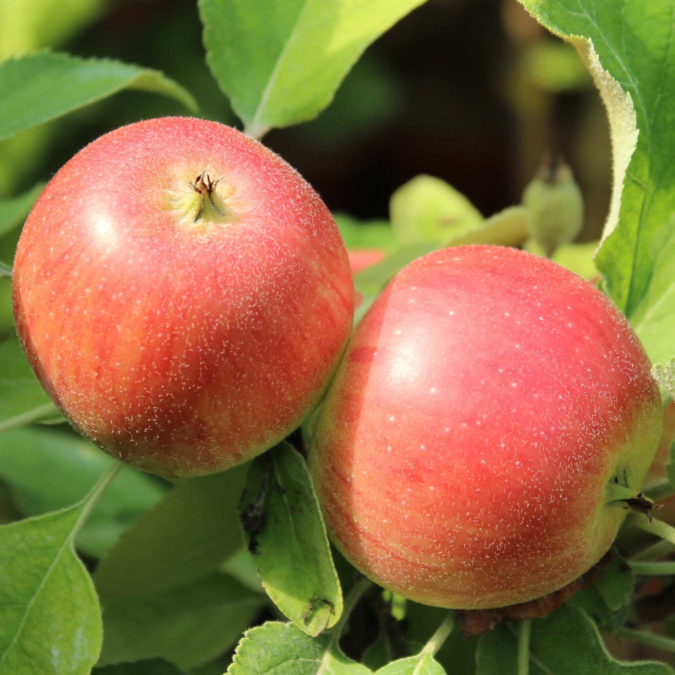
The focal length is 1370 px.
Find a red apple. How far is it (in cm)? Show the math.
Pixel: (482, 429)
Edge pixels: (401, 594), (561, 267)
Apparent size = sqrt((561 - 401)**2 + (594 - 267)**2) = 364 px
Actual size ~ 7.3 cm
Depth = focal length * actual size / apparent size = 1370 * 7.3 / 364 = 27.5 cm
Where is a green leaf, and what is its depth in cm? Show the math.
Pixel: (290, 541)
Edge pixels: (266, 453), (317, 634)
Apparent size = sqrt((317 - 266)**2 + (634 - 453)**2) = 188 px
Actual size ~ 4.0 cm
Depth = focal length * actual size / apparent size = 1370 * 4.0 / 188 = 29.1 cm
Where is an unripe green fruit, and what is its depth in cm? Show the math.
Pixel: (553, 207)
Edge pixels: (549, 256), (554, 165)
Apparent size = sqrt((554 - 549)**2 + (256 - 165)**2) = 91 px
Actual size ~ 2.6 cm
Depth = focal length * actual size / apparent size = 1370 * 2.6 / 91 = 39.1 cm
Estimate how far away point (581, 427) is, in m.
0.27
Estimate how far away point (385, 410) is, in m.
0.27
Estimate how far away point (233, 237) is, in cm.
26.1
